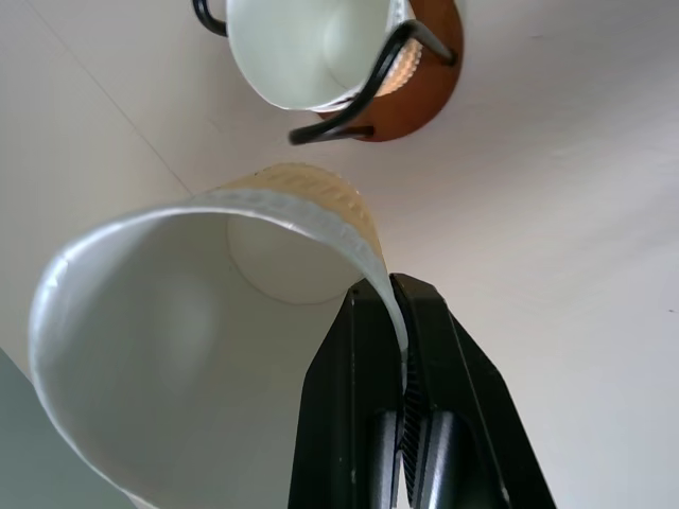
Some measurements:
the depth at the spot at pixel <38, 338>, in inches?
The distance from the camera to the spot at pixel <38, 338> comes out to 2.6 inches.
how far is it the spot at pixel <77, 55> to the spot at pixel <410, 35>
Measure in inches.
distance from the spot at pixel <77, 55> to the spot at pixel <410, 35> is roughly 12.8 inches
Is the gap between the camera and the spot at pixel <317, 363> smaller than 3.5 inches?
Yes.
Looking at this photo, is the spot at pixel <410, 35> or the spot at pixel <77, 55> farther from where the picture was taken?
Of the spot at pixel <410, 35> and the spot at pixel <77, 55>, the more distant from the viewpoint is the spot at pixel <77, 55>.
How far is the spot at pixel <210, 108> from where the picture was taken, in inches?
The z-distance from the camera to the spot at pixel <210, 108> is 12.3 inches.
